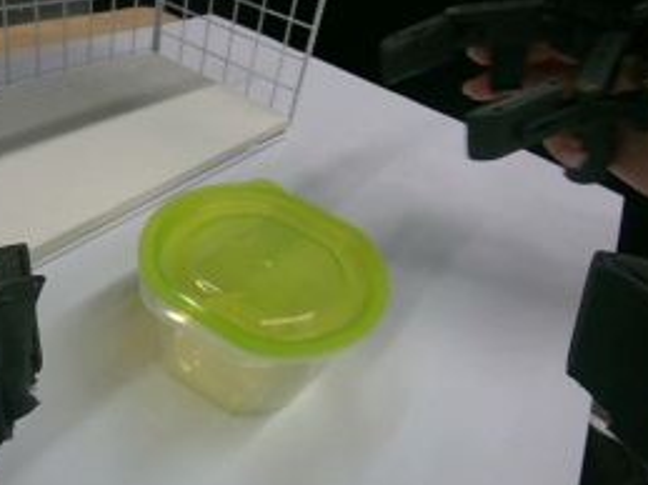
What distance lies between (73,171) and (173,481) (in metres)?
0.198

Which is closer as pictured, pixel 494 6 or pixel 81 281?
pixel 81 281

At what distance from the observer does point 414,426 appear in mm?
262

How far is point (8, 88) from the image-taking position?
365 mm

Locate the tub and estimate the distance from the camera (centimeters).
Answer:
[261,291], 22.3 centimeters

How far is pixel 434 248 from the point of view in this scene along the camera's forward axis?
0.390 metres

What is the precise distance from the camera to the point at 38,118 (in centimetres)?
34.6

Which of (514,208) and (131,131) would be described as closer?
(131,131)

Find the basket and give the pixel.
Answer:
(33,23)

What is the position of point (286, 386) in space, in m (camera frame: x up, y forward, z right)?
(-0.062, 0.234, -0.017)

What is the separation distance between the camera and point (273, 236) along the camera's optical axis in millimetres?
253

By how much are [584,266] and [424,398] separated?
0.220 metres

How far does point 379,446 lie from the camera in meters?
0.247

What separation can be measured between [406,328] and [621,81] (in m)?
0.157

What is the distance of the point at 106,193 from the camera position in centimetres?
30.7

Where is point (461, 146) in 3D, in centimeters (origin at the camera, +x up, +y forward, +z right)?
(9.4, 55.0, 13.1)

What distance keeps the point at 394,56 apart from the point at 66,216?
0.650 feet

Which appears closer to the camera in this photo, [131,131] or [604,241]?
[131,131]

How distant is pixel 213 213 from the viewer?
0.813ft
